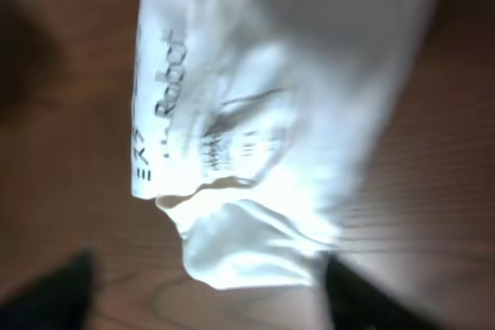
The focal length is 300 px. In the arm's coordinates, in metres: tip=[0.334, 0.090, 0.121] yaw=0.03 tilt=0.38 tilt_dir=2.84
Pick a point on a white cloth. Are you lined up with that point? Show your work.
White cloth: pixel (257, 142)
Where the gripper would land: (262, 181)
Error right in the image ≈ -0.005 m
Error up in the image ≈ 0.022 m
Image right, in the arm's axes = (cos(yaw), sin(yaw)) = (cos(0.03), sin(0.03)) = (1.000, 0.030)
Image up, in the arm's axes = (-sin(yaw), cos(yaw)) = (-0.030, 1.000)
Move = error right · image right + error up · image up = -0.005 · (1.000, 0.030) + 0.022 · (-0.030, 1.000) = (-0.006, 0.022) m
Goal = tip + move = (0.334, 0.090) + (-0.006, 0.022) = (0.328, 0.112) m
Distance to move = √((-0.006)² + 0.022²) = 0.023 m
Lined up (within 0.02 m)? 0.023 ≥ 0.02, so no
